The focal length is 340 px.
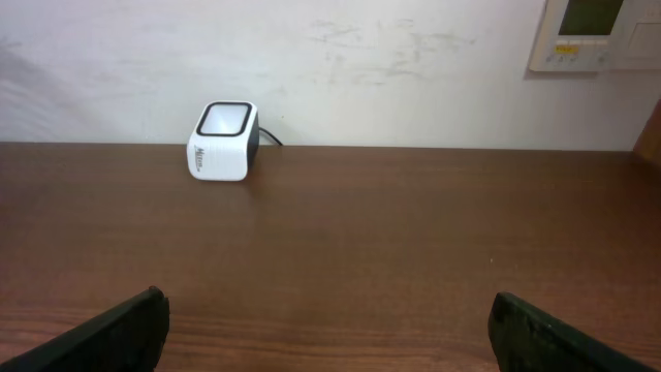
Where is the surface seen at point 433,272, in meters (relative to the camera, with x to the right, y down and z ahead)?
(0.109, 0.090, 0.343)

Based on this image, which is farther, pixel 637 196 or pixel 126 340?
pixel 637 196

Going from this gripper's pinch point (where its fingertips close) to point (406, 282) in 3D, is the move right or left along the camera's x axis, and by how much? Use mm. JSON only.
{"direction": "right", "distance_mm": 78}

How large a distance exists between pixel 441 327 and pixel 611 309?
165 millimetres

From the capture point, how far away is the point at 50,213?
0.43 m

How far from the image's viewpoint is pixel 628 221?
1.398 feet

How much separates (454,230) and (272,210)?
0.759 ft

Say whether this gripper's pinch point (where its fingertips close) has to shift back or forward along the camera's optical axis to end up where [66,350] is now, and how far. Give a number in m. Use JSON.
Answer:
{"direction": "back", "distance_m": 0.034}

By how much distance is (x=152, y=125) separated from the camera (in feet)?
2.05

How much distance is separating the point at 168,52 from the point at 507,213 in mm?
582

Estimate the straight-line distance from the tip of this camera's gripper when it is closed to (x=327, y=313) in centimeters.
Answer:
21.8

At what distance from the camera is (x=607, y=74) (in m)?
0.56

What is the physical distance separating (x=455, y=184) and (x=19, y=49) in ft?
2.48

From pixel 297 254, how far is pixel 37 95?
598 mm

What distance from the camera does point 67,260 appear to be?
0.35m

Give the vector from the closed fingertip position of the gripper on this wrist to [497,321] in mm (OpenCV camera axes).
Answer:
(47, 3, -4)

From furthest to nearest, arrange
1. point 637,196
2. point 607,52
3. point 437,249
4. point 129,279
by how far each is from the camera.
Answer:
point 607,52 > point 637,196 > point 437,249 > point 129,279

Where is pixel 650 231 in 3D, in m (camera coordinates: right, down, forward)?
(0.397, 0.058, 0.409)

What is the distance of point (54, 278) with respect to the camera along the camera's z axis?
0.33 m

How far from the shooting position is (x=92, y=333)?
2.62 inches

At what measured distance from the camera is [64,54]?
0.57m

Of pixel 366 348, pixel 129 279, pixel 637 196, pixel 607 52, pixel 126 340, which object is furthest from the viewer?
pixel 607 52

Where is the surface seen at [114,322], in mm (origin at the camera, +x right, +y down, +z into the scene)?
(-46, 30, 72)

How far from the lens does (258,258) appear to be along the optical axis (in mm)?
360

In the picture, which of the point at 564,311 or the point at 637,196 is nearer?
the point at 564,311

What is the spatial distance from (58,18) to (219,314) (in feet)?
1.87
